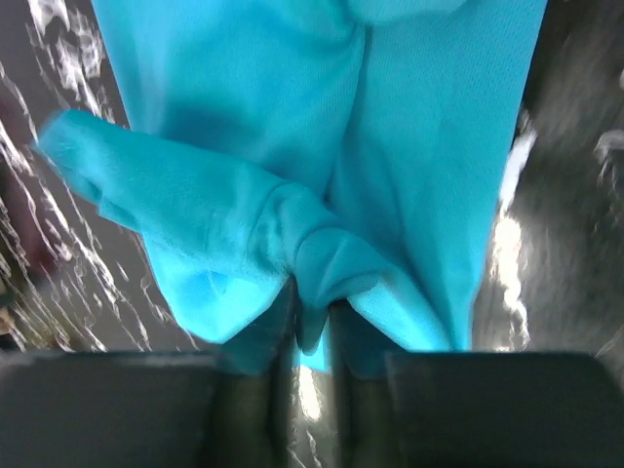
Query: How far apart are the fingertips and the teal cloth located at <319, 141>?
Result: 5.8 centimetres
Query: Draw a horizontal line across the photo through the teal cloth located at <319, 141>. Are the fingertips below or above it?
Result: below
